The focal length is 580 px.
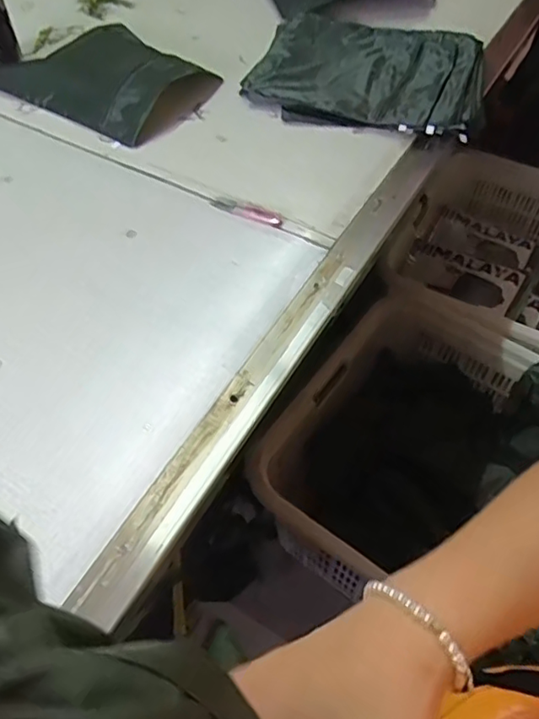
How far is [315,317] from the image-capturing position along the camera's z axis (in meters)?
0.689

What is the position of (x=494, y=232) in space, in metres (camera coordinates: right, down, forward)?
(0.612, -0.345, 1.582)

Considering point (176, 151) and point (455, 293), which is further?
point (455, 293)

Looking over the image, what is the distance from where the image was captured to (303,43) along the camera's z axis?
1005mm

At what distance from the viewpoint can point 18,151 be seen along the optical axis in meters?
0.864

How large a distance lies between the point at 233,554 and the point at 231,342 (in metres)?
0.784

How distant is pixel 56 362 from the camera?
63.8 centimetres

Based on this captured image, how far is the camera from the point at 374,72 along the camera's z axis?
996 millimetres

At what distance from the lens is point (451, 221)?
5.152 ft

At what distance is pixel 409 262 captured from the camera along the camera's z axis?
140.8 centimetres

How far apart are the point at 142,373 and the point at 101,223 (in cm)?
25.9

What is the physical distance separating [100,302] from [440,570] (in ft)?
1.731

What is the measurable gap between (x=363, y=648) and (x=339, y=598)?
110.7cm

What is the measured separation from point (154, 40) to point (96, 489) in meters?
0.899

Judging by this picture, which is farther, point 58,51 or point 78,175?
point 58,51

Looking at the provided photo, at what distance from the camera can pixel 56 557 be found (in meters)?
0.520

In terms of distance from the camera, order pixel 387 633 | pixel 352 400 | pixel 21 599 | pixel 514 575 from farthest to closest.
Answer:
pixel 352 400 → pixel 514 575 → pixel 387 633 → pixel 21 599

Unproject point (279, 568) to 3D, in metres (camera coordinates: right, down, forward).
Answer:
(0.022, 0.461, 1.294)

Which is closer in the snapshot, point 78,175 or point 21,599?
point 21,599

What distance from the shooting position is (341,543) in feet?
3.162

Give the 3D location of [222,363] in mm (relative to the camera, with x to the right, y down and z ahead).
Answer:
(-53, 4, 647)

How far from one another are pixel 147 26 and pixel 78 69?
0.760ft

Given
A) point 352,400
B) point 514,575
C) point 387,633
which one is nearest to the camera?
point 387,633
